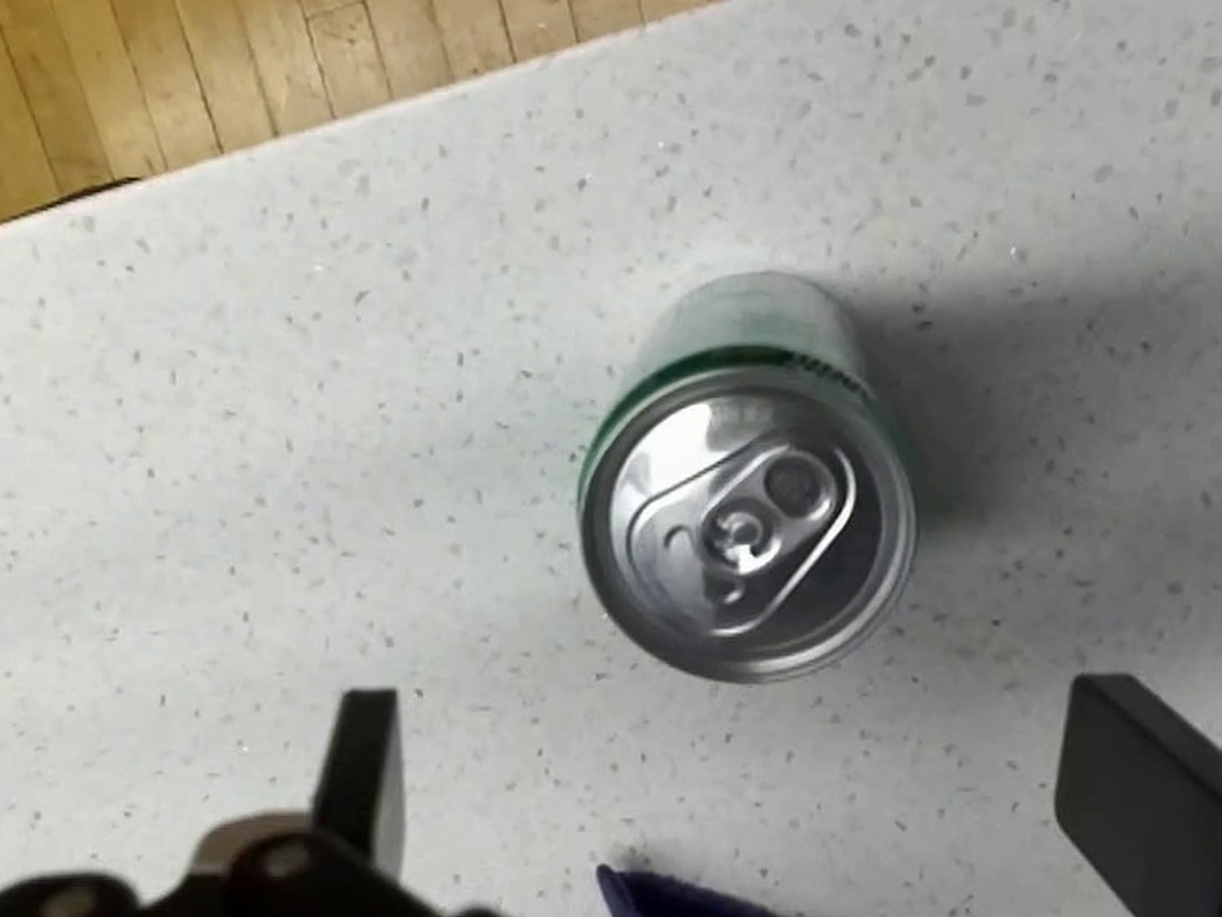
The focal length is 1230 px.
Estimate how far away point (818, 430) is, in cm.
18.1
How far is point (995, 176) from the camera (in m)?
0.267
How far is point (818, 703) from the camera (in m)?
0.320
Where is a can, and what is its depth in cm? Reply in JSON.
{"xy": [749, 508], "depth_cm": 18.6}
